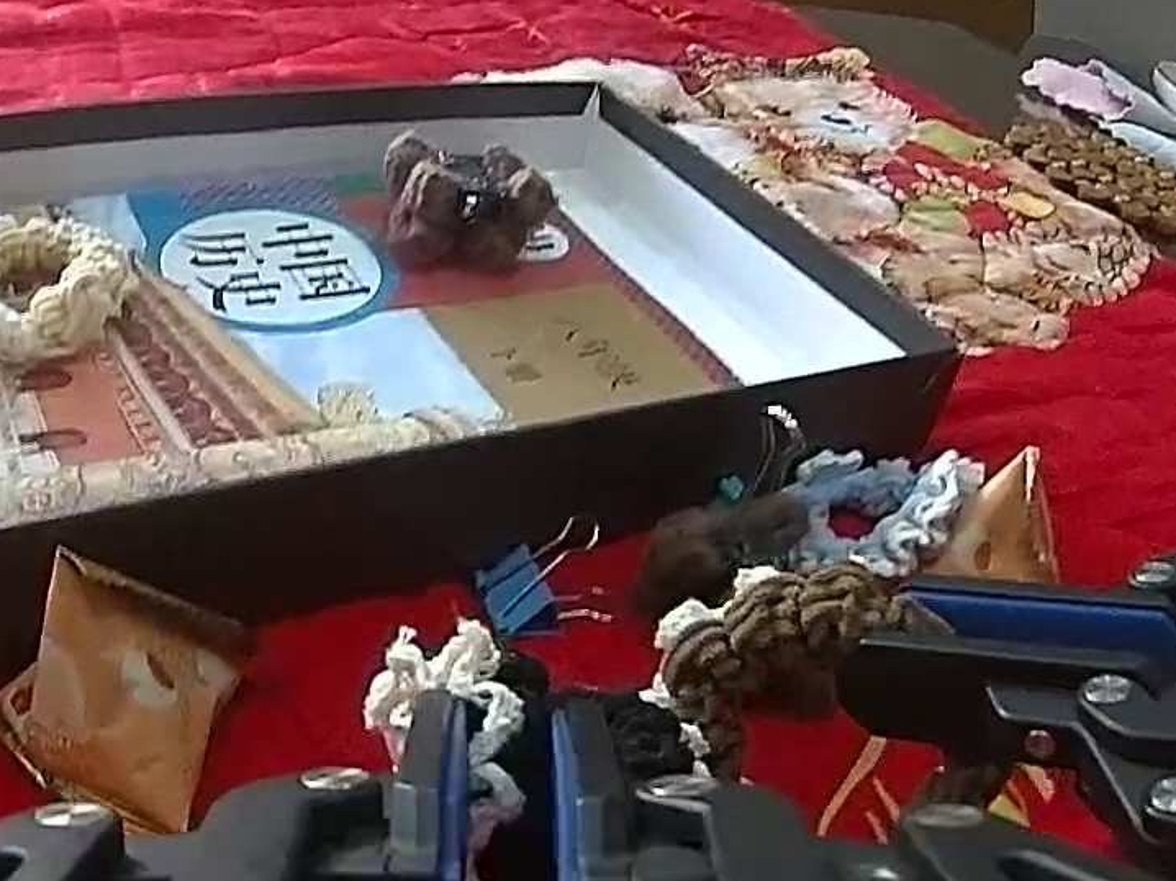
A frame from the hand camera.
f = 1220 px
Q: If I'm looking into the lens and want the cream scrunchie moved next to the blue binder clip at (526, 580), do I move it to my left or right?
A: Left
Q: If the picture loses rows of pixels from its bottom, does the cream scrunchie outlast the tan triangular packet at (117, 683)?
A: Yes
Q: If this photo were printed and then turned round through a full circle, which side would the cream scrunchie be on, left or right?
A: Left
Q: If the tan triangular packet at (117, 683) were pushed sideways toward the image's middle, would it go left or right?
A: Right
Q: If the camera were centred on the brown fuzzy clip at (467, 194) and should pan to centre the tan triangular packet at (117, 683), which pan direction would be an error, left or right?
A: Right
